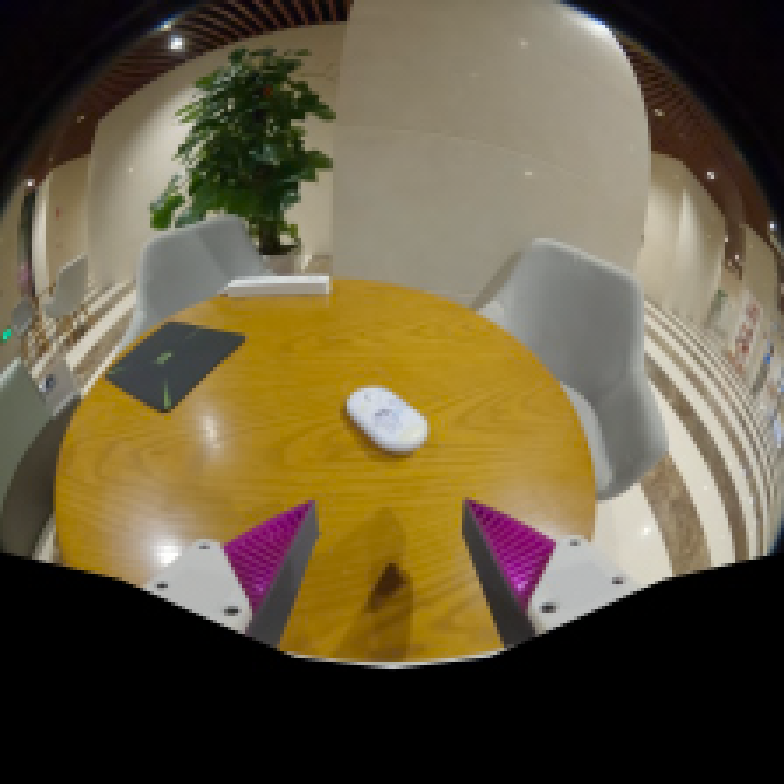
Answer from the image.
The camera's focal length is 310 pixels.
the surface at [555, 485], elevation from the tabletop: 0 in
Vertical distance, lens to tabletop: 10 in
